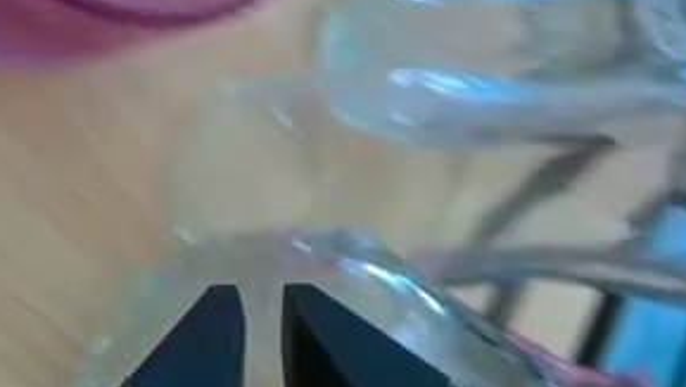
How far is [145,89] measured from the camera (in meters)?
0.19

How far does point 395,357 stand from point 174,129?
131 mm

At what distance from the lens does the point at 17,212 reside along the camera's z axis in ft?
0.56

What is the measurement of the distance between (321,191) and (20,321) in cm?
9.9

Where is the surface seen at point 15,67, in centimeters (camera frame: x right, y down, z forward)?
(-7.7, -3.0, 16.9)

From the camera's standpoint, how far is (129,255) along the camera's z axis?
0.19 m

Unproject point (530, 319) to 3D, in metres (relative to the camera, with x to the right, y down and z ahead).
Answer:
(0.123, 0.086, 0.561)

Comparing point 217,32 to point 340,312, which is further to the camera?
point 217,32

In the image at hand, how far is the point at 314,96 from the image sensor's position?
9.17 inches

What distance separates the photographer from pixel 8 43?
0.17 meters

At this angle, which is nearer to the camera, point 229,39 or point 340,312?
point 340,312

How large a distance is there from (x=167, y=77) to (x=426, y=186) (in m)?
0.10

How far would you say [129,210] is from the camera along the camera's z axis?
191 mm

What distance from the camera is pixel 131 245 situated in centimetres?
19.2

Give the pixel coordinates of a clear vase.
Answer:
[437,352]

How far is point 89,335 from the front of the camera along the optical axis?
0.604 ft
